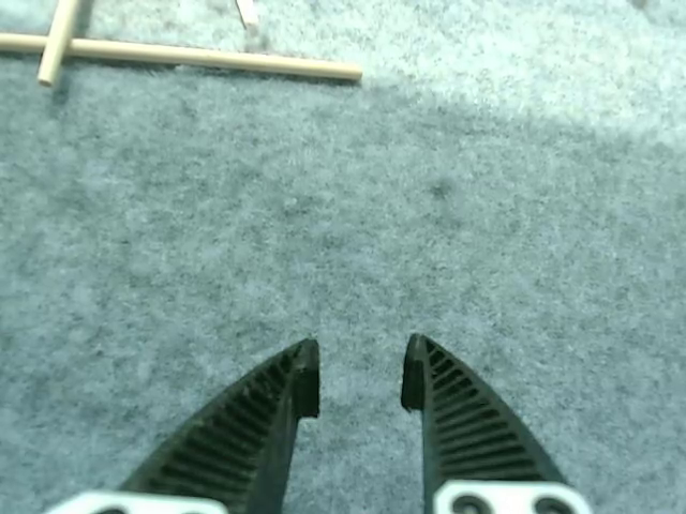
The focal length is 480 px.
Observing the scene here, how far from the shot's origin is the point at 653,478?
168 millimetres

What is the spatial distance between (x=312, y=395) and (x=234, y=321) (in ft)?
0.169

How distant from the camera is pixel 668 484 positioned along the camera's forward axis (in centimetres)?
16.8

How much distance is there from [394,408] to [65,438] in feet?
0.324

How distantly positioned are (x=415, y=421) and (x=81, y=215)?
0.424 feet

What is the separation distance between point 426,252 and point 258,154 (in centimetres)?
7.1

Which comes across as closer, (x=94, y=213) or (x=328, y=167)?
(x=94, y=213)

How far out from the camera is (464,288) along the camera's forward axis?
177 millimetres

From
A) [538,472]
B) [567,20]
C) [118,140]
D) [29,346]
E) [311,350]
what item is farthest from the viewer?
[567,20]

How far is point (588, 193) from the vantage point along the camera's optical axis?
199mm

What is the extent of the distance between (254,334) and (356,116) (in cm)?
9.3

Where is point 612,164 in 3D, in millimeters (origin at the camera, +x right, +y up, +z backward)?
(109, 40, -206)

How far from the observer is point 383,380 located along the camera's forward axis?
161mm

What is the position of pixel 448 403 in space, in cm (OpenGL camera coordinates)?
(1.9, -3.0, -10.1)

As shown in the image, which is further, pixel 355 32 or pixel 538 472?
pixel 355 32

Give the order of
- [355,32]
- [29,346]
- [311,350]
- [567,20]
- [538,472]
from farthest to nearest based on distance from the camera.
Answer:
[567,20] → [355,32] → [29,346] → [311,350] → [538,472]

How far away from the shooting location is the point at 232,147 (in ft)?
0.581

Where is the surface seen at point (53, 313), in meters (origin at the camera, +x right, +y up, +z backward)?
(-0.093, -0.017, -0.150)

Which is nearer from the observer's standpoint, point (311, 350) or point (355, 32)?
point (311, 350)

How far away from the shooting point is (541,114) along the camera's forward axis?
0.207 meters

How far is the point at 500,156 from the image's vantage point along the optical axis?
0.197 meters

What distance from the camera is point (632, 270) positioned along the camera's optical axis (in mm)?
192

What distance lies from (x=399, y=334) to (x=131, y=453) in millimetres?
90
